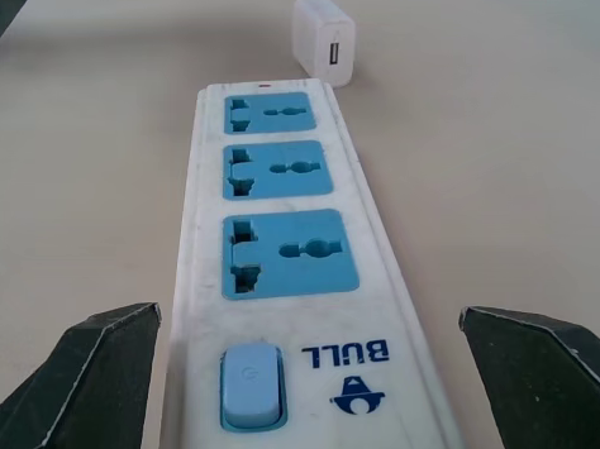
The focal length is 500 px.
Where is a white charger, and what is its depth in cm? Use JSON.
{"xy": [323, 38], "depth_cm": 26.6}
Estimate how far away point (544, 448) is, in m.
0.077
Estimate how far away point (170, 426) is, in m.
0.096
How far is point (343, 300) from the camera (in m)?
0.118
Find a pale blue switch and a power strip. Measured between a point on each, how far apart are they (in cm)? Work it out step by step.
Pale blue switch: at (251, 385), depth ≈ 9.8 cm
Power strip: at (296, 348), depth ≈ 10.7 cm
Gap in the image plane ≈ 1.1 cm
Depth gap = 10.7 - 9.8 = 0.9 cm
Distance = sqrt(gap in the image plane^2 + depth gap^2) = sqrt(1.1^2 + 0.9^2) = 1.4 cm
